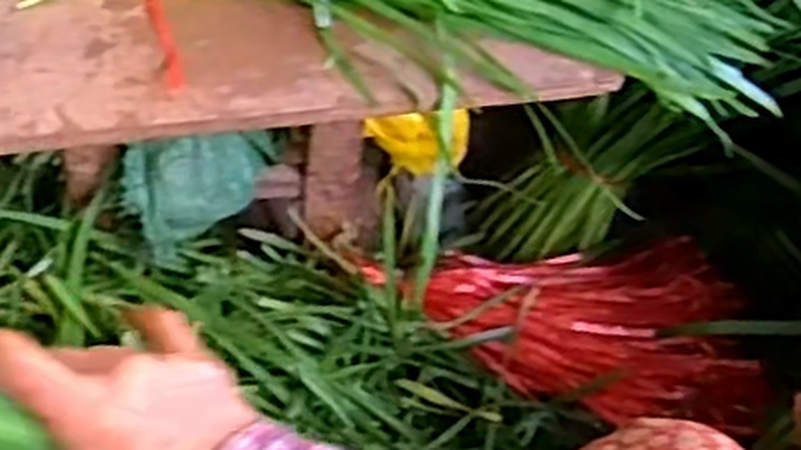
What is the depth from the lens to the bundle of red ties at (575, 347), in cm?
87.3
